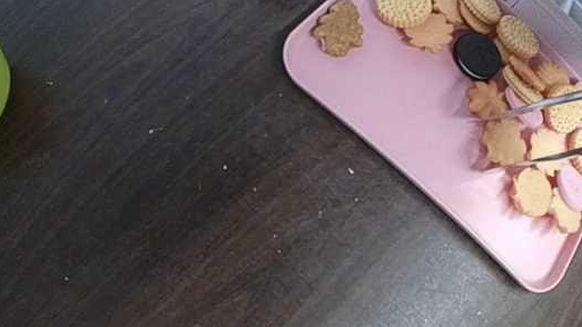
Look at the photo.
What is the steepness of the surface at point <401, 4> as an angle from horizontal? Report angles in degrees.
20°

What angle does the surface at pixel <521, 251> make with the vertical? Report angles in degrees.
90°

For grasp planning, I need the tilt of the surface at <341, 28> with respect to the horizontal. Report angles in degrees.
2°

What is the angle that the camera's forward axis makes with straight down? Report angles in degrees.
14°

